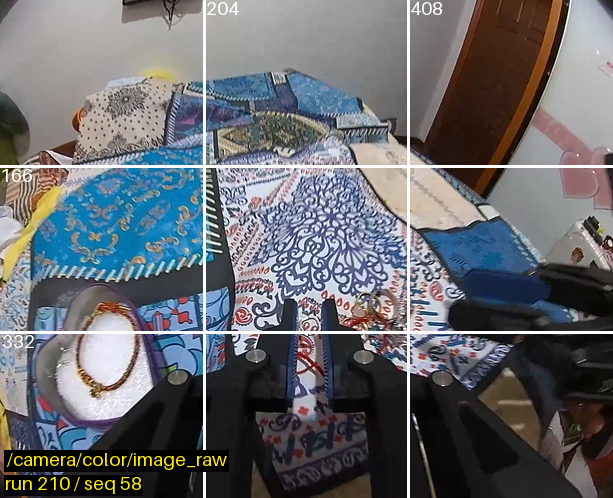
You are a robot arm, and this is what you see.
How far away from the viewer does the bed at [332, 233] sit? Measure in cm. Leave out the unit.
18.2
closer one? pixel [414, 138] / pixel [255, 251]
pixel [255, 251]
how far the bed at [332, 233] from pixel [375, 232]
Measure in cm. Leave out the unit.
4.4
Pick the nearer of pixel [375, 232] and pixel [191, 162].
pixel [375, 232]
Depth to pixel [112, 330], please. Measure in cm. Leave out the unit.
12.8
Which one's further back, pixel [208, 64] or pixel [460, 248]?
pixel [208, 64]
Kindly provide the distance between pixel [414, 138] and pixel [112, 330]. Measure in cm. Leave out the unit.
244.6
